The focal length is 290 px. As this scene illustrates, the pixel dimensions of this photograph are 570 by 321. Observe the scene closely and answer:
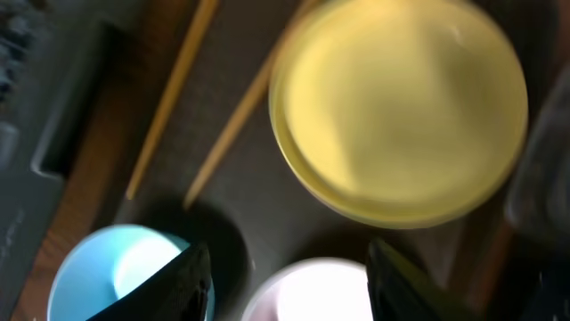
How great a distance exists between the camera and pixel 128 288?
0.799 feet

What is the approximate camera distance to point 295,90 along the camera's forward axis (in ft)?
0.803

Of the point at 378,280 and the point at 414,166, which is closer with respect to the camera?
the point at 378,280

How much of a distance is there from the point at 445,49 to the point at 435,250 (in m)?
0.157

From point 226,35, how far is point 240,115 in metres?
0.079

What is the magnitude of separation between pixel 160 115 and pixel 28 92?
0.313ft

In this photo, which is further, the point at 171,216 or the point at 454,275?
the point at 171,216

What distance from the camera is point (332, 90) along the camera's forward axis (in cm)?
24.3

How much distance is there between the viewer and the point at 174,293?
0.069 meters

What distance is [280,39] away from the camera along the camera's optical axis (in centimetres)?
25.8

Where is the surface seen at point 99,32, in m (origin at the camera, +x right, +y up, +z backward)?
(-0.165, 0.114, -0.258)

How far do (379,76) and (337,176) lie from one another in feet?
0.296

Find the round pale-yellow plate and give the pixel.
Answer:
(401, 112)

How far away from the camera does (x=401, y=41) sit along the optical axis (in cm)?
23.9

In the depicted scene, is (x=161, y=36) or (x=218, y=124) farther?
(x=161, y=36)

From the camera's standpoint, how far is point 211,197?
0.808ft

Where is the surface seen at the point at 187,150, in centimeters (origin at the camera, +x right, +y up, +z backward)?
(-8.4, 0.8, -25.5)

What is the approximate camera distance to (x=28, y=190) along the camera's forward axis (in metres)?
0.242
